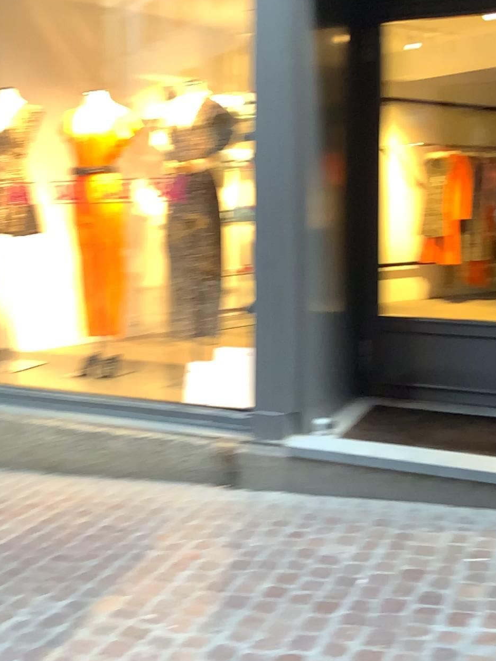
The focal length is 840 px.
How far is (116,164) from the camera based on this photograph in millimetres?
4804

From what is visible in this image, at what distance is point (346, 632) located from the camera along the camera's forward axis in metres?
2.70

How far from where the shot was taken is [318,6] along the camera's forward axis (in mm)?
3947

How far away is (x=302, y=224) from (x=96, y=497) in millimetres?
1633

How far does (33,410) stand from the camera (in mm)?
4862

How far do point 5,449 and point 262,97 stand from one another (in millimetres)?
2415

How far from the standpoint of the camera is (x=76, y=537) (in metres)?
3.66

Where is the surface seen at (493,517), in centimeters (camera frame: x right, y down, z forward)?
(99, 75, 347)

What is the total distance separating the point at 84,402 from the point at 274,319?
1394 millimetres

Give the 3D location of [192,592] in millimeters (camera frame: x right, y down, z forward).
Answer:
(-197, 916, 3056)

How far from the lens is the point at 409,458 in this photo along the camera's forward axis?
12.2ft

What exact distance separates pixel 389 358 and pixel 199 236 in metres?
1.30

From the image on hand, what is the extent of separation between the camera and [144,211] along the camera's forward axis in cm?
481

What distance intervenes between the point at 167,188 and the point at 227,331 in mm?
876

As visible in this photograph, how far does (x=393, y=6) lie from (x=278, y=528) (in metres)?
2.61

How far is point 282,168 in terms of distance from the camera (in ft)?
12.7

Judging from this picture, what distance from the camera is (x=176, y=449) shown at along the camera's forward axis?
432 cm

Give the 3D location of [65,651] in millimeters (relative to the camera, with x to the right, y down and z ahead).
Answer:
(-566, 990, 2718)
